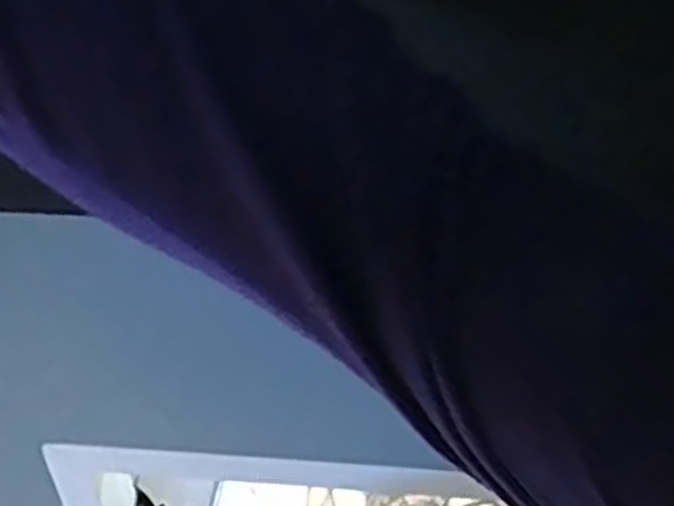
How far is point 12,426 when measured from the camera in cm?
93.2

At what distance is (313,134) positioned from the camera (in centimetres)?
25.2

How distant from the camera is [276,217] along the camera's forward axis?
0.253 metres

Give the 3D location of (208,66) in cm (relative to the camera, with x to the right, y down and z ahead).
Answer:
(-3.5, -5.0, 24.4)

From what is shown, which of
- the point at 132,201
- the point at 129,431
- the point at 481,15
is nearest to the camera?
the point at 132,201

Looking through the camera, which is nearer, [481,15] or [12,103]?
[12,103]

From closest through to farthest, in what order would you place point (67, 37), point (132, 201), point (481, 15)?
point (67, 37) → point (132, 201) → point (481, 15)

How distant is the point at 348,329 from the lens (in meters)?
0.259

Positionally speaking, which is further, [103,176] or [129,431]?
[129,431]

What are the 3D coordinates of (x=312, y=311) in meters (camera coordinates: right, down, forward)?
(-0.007, 0.017, 0.263)

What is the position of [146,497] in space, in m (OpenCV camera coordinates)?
(-0.224, 0.287, 1.080)

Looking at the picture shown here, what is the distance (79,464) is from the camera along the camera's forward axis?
0.862 meters

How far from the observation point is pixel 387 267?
250 mm

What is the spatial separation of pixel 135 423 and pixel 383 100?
768 millimetres

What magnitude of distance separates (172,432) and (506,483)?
2.468 feet

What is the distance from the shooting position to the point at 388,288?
0.250 meters

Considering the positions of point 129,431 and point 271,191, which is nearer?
point 271,191

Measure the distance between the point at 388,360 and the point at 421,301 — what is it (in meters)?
0.021

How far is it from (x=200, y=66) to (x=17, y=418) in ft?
2.538

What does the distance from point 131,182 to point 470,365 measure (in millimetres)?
107

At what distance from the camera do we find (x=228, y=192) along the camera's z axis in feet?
0.831

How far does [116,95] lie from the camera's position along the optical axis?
244 mm

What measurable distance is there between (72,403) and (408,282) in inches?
30.03
